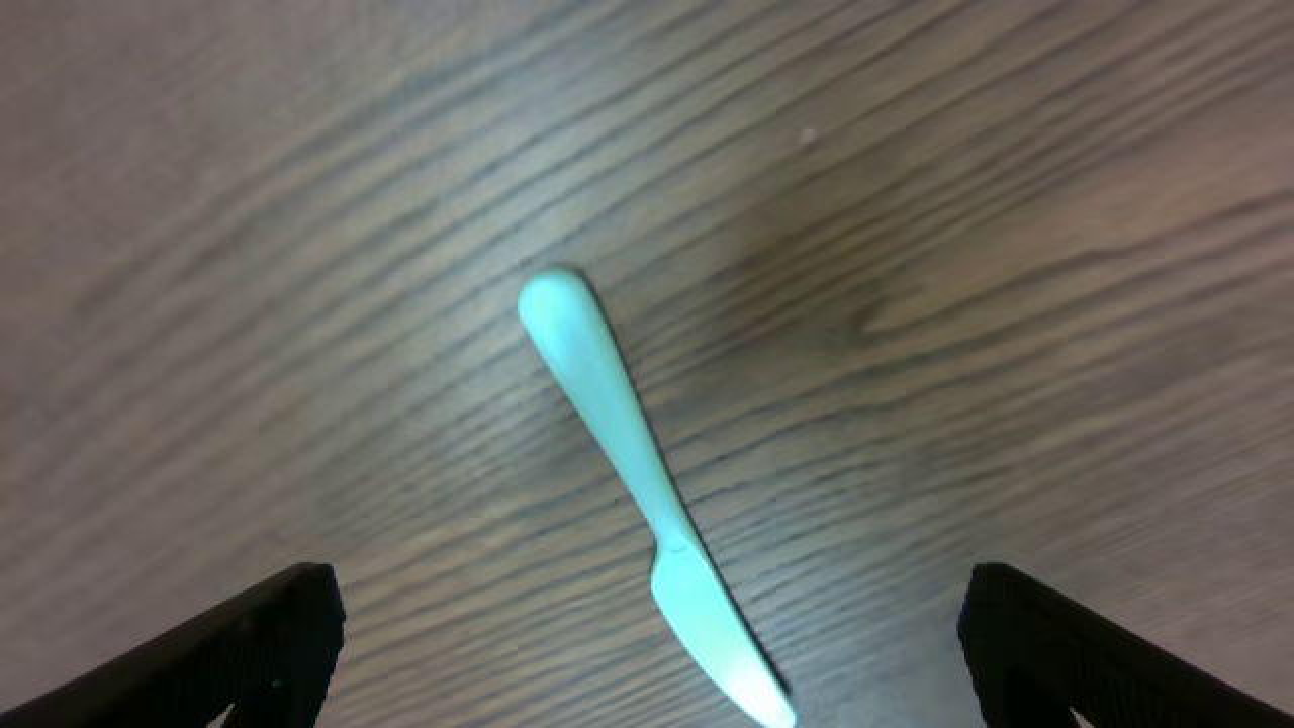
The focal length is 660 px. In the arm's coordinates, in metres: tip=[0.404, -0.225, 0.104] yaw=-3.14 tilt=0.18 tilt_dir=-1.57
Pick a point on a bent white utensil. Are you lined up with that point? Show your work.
Bent white utensil: pixel (563, 322)
Going straight down, the gripper lands at: (643, 386)
Error right in the image ≈ -0.024 m
Error up in the image ≈ 0.020 m
Image right, in the arm's axes = (cos(yaw), sin(yaw)) = (cos(-3.14), sin(-3.14)) = (-1.000, -0.002)
Image up, in the arm's axes = (-sin(yaw), cos(yaw)) = (0.002, -1.000)
Move = error right × image right + error up × image up = -0.024 × (-1.000, -0.002) + 0.020 × (0.002, -1.000) = (0.024, -0.020) m
New position = tip + move = (0.404, -0.225) + (0.024, -0.020) = (0.428, -0.245) m
Distance to move = √(0.024² + (-0.020)²) = 0.031 m
Lined up (within 0.02 m)? 0.031 ≥ 0.02, so no
